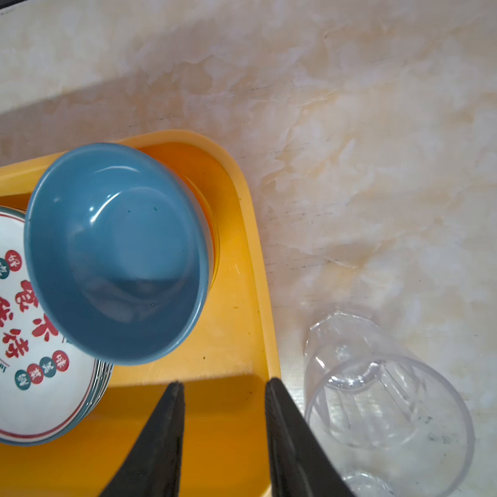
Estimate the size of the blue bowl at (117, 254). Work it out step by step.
True size ≈ 11.4 cm
Edges: (81, 147), (156, 359)
Apparent size = √((156 - 81)² + (359 - 147)²) = 225 px
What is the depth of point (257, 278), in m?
0.17
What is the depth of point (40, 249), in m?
0.17
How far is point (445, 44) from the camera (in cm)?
20.5
